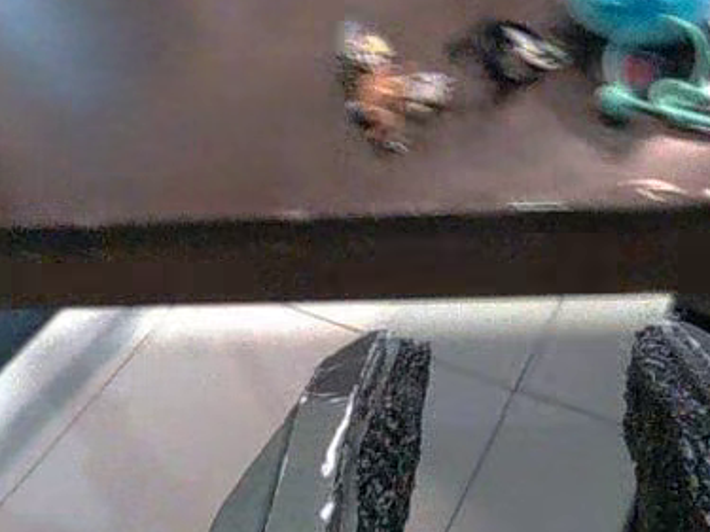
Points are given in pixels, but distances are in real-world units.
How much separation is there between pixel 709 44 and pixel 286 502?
0.25m

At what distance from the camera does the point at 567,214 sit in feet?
0.79

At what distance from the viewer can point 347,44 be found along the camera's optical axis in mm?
317

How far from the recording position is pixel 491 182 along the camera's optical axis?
252 millimetres

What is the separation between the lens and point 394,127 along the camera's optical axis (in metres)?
0.28

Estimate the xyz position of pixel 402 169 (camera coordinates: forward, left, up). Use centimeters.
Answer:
(26.7, -1.7, 3.4)

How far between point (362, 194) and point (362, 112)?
0.04 meters

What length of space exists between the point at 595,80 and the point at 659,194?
6.1 cm

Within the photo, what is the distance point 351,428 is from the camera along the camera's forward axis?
8.3 cm

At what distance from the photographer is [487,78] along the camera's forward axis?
0.940 ft

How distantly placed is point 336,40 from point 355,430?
0.878 ft

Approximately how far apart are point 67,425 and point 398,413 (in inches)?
49.25

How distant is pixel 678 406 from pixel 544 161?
0.18m

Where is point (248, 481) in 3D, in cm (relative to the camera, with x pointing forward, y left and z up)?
(7.9, 1.1, -2.2)

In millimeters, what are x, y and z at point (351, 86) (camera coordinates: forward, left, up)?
(301, 1, 70)

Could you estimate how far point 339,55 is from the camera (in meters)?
0.32

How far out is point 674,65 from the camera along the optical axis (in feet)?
0.86

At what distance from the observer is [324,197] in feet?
0.88
